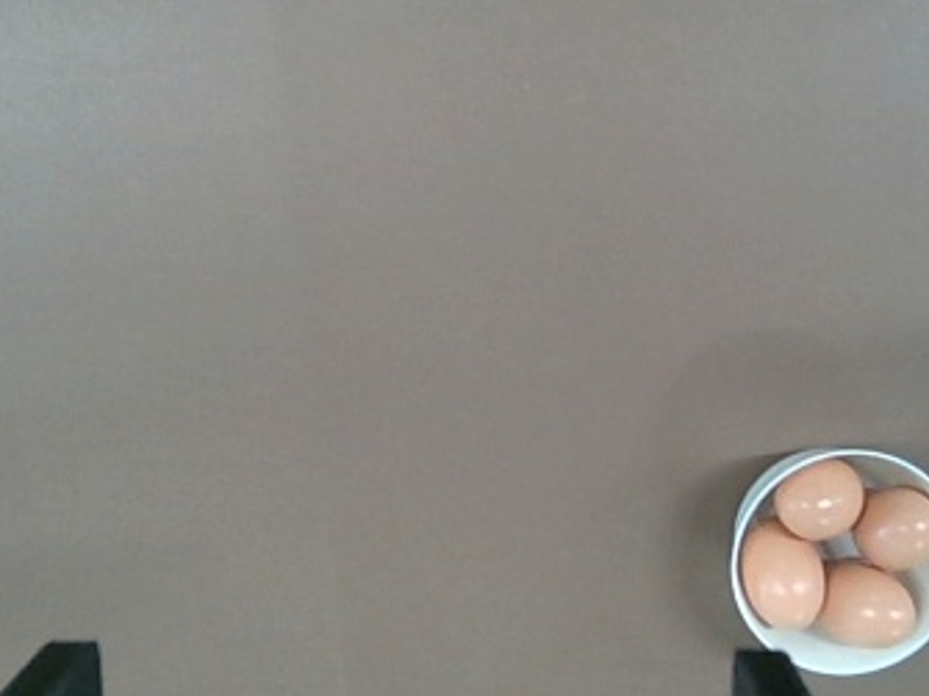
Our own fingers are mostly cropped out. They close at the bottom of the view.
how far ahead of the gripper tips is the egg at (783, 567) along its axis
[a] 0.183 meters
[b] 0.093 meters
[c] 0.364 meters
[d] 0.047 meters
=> [c]
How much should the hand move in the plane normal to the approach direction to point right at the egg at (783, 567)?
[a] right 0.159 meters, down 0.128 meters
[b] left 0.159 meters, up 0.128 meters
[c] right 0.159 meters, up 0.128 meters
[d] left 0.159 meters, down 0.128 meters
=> [a]
